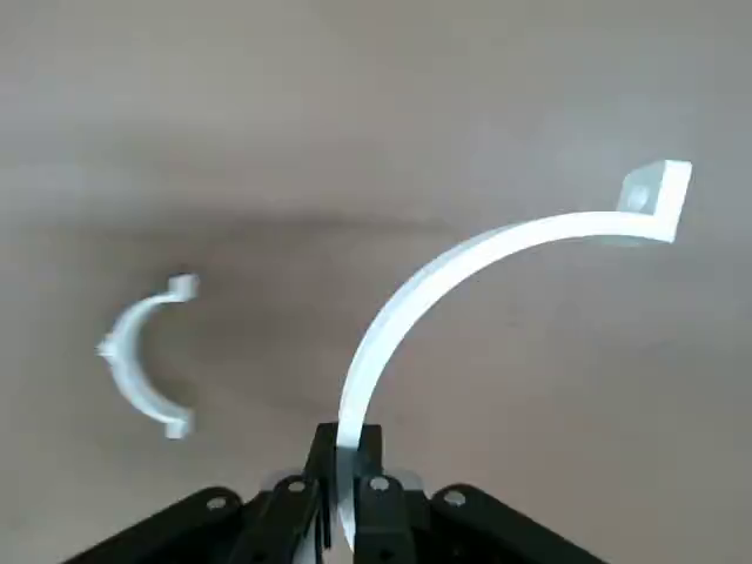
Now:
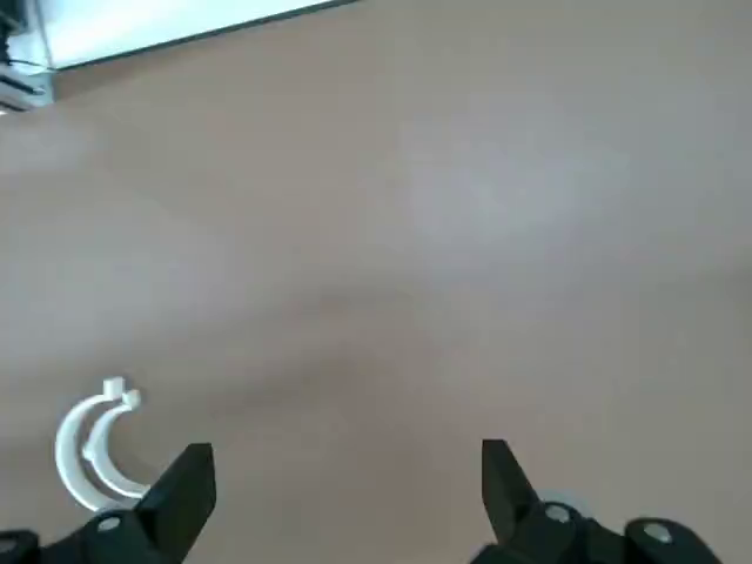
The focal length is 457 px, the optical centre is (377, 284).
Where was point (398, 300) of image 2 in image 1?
[661, 272]
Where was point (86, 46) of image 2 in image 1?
out of view
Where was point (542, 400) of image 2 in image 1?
out of view
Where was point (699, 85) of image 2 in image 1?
out of view
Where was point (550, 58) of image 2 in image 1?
out of view
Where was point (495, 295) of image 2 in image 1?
out of view
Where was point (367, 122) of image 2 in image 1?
out of view
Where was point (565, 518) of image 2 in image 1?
on the gripper
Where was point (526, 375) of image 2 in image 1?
out of view
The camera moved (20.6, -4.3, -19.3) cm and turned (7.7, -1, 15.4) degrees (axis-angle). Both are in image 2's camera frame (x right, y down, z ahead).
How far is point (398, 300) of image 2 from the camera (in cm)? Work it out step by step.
Same point in image 1: (661, 272)
Lens distortion: small
With the camera's turn undone = (661, 272) rotated by (-7.7, 1, -15.4) degrees = (665, 256)
Disparity in x = 665 − 398 = 267 px
Pixels from centre = 665 − 377 = 288 px
Depth = (focal length × move right − pixels from centre × move ahead) ÷ disparity = (457 × 20.6 − 288 × (-19.3)) ÷ 267 = (9414.2 − (-5558.4)) ÷ 267 = 14972.6 ÷ 267 = 56.1 cm
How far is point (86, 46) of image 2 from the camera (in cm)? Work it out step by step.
Same point in image 1: out of view, so can't triangulate
Depth ≈ 55.5 cm
